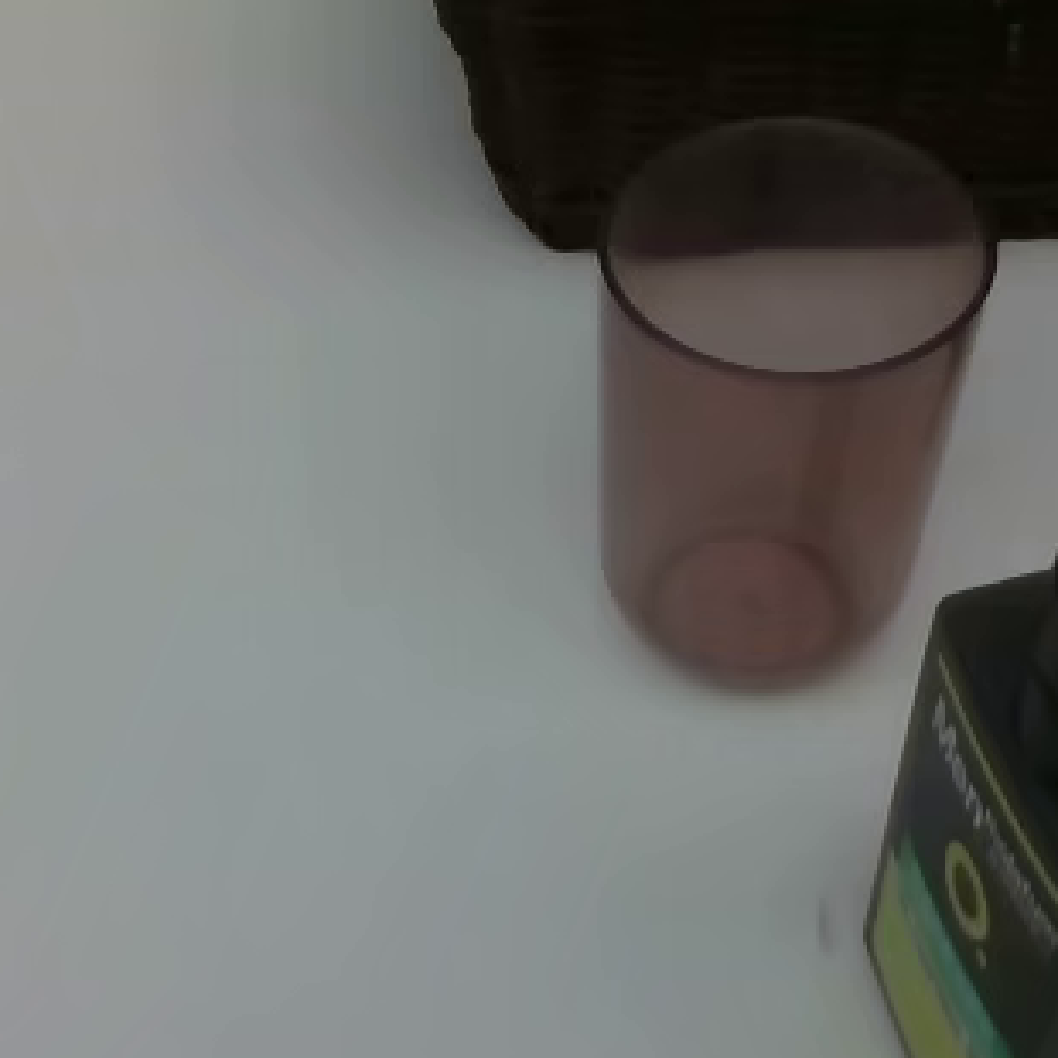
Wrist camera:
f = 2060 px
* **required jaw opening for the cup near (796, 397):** 6 centimeters
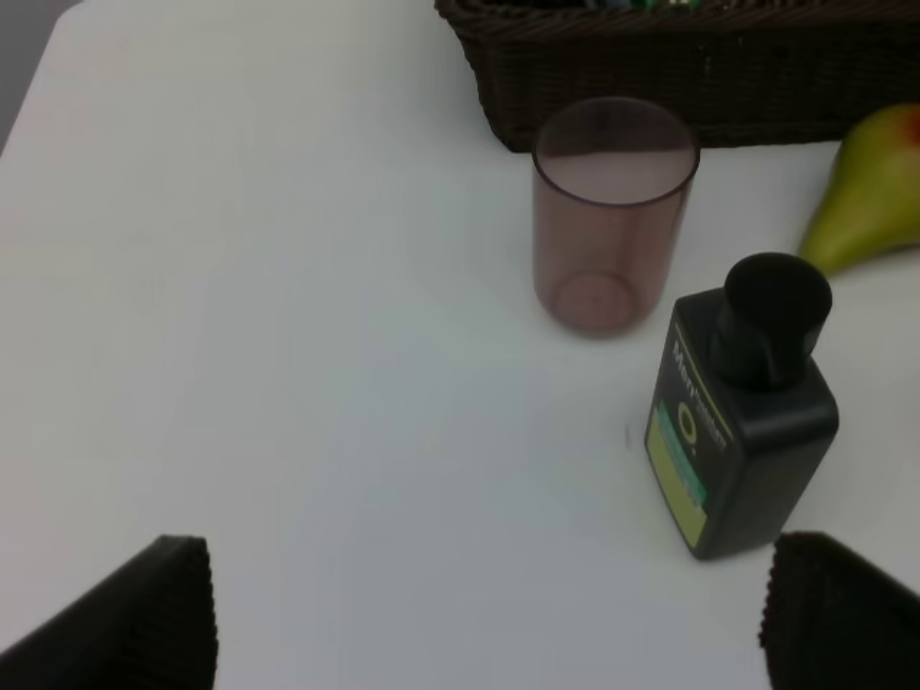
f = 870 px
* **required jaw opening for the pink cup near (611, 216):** 6 centimeters
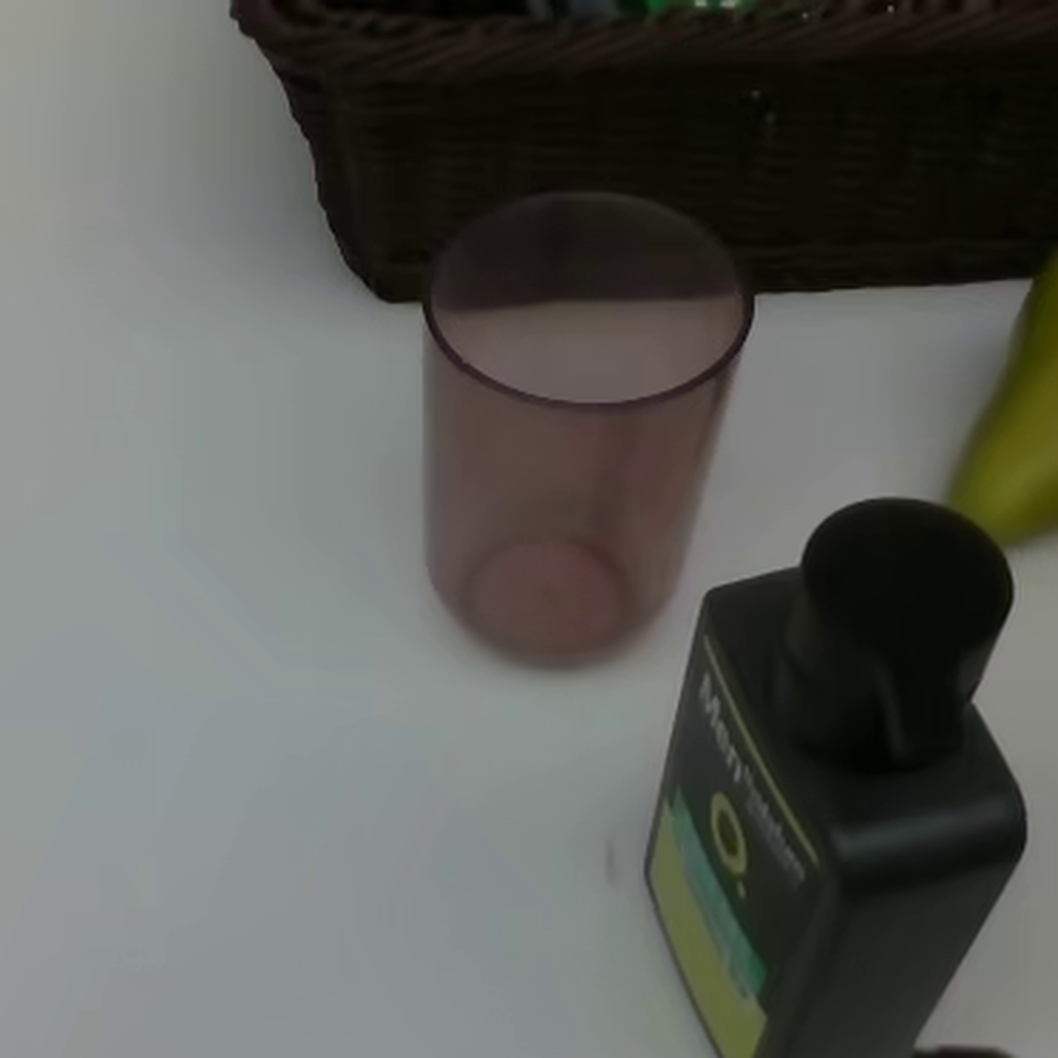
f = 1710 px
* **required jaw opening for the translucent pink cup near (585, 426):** 6 centimeters
